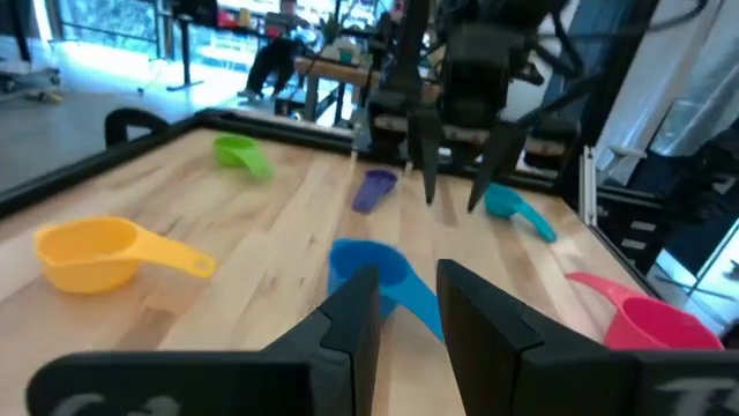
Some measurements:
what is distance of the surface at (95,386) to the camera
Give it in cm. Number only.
3.6
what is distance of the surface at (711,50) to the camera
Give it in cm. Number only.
255.5
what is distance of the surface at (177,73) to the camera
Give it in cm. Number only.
377.8
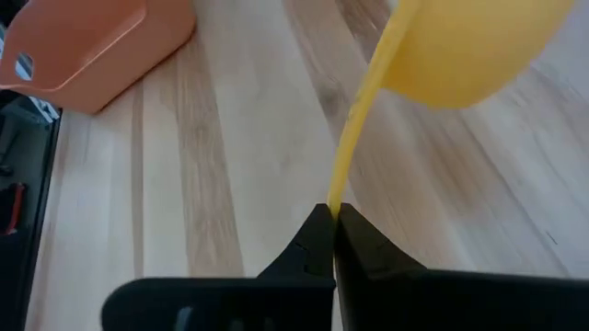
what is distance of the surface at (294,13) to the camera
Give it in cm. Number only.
27.5
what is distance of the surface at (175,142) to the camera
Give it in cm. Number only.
27.8
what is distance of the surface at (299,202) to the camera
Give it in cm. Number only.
20.4
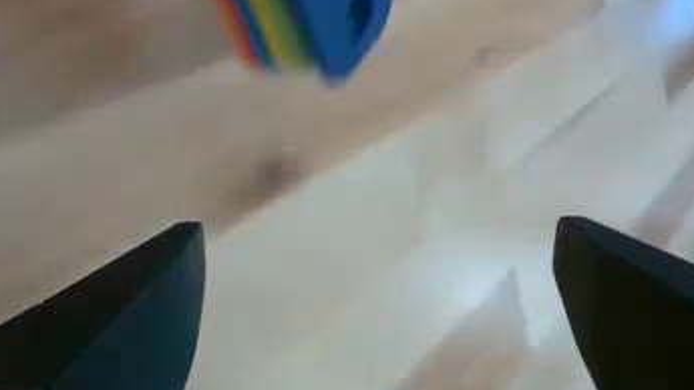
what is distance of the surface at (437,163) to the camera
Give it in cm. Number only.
26.6
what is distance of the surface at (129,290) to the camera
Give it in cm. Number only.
7.8
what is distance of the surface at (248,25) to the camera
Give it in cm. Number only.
12.0
